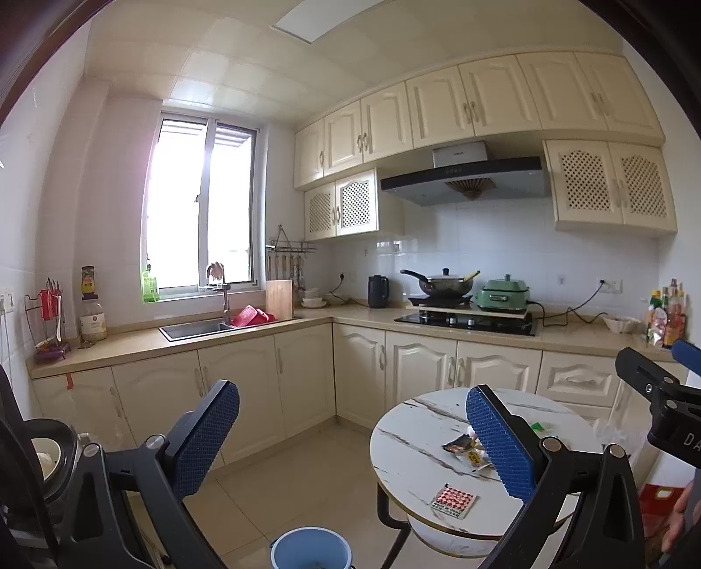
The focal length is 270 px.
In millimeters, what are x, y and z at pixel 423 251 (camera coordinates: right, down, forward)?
(537, -403, 2003)

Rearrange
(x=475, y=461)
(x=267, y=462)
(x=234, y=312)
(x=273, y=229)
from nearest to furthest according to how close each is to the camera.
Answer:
(x=475, y=461), (x=267, y=462), (x=234, y=312), (x=273, y=229)

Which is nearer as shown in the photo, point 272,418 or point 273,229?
point 272,418

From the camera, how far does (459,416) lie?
1.747 ft

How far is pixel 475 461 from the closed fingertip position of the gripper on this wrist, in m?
0.39

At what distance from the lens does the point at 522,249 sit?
1523 millimetres

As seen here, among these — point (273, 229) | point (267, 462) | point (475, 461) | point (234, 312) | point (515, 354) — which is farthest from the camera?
point (273, 229)

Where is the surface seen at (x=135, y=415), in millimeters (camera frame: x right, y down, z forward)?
(-987, 498, 917)

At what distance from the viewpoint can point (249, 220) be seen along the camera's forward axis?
2.10 meters

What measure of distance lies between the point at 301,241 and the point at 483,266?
4.891 ft

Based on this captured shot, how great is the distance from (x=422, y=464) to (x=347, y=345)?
1415mm

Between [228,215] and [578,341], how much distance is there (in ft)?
7.85

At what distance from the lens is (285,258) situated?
223.7cm

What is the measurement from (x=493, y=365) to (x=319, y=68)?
202.9 cm

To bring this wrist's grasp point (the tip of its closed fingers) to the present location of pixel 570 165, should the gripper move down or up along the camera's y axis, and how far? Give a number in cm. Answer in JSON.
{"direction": "up", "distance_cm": 77.8}

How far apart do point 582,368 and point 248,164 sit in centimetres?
266.8

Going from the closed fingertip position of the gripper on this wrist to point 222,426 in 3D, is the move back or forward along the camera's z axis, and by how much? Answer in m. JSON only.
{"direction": "back", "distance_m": 0.039}

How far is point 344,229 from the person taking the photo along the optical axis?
2079 mm

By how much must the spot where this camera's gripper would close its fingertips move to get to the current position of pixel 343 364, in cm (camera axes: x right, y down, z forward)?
(-5.2, 35.6, 170.5)

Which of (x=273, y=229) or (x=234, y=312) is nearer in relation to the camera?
(x=234, y=312)

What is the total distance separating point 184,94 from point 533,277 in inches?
107.93

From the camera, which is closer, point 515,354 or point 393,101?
point 515,354

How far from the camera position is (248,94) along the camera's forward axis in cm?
151.3

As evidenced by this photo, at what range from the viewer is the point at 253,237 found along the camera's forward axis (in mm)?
2122

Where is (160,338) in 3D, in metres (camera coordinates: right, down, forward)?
(-0.980, 0.168, 1.180)

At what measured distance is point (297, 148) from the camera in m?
2.19

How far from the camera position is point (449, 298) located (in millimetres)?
1545
